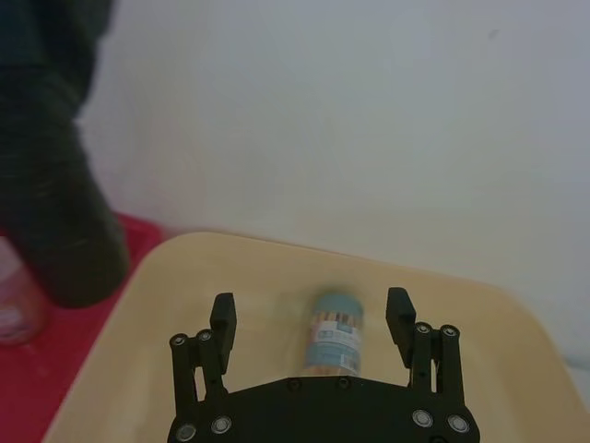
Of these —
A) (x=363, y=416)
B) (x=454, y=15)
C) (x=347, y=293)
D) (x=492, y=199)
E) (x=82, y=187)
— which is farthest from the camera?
(x=347, y=293)

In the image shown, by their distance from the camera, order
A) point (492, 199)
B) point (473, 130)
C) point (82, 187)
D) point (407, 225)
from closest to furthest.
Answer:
1. point (82, 187)
2. point (473, 130)
3. point (492, 199)
4. point (407, 225)

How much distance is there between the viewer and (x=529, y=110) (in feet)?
0.76

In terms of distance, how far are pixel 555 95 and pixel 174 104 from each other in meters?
0.25

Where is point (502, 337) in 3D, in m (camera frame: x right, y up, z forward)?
(0.201, -0.113, 0.350)

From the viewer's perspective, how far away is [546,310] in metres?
0.35

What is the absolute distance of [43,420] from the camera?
0.868 feet

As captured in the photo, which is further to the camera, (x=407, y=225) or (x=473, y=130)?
(x=407, y=225)

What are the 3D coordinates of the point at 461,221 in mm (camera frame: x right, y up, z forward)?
(136, 0, 298)

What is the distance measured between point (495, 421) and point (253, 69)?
346 millimetres

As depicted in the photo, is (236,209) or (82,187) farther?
(236,209)

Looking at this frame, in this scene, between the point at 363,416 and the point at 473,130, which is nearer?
the point at 363,416

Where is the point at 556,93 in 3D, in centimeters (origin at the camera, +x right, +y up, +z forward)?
(16.2, 8.0, 22.3)

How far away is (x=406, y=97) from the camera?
0.24m

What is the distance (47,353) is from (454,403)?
320 millimetres

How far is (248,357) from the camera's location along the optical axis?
0.33 m

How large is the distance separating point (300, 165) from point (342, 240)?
8.4 cm

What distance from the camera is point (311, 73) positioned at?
23.5 centimetres

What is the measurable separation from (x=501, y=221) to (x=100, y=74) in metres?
0.33

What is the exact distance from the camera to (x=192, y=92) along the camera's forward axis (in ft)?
0.84

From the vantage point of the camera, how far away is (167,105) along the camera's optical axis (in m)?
0.27

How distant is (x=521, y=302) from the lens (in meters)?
0.35

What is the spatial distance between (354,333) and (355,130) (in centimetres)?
18.3
